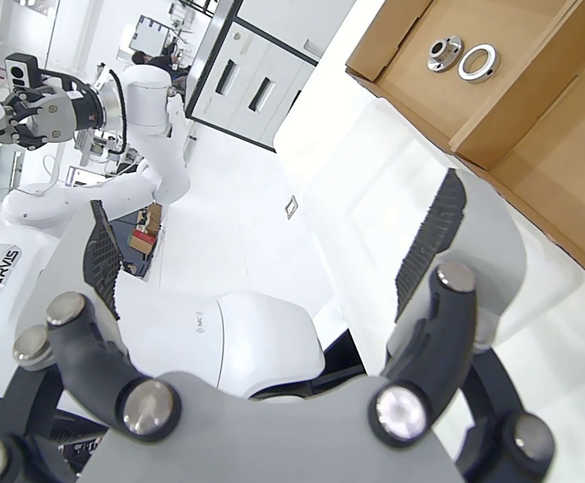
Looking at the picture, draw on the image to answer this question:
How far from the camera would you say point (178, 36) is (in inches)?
184.16

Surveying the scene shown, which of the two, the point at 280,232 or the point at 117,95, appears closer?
the point at 117,95

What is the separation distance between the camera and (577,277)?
0.999ft

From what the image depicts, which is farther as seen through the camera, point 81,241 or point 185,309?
point 185,309

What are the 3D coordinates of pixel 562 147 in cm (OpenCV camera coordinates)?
(27.1, -9.2, 32.4)

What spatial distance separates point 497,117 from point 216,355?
493 millimetres

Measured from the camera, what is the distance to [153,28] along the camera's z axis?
15.471 ft

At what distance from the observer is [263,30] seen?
2.997 feet

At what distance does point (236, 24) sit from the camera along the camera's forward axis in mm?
878

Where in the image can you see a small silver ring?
(479, 64)

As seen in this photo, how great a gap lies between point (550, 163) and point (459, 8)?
306mm

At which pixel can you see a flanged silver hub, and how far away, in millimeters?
(445,53), 453 millimeters

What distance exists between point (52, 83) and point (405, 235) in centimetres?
55.1

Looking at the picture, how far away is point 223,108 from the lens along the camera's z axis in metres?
1.044

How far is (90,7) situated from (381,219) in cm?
676.0

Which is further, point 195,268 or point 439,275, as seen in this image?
point 195,268

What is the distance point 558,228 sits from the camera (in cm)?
31.7

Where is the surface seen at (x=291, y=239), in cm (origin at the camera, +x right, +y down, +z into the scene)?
(-3.9, -1.2, 214.7)

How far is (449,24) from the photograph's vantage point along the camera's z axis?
0.470 m
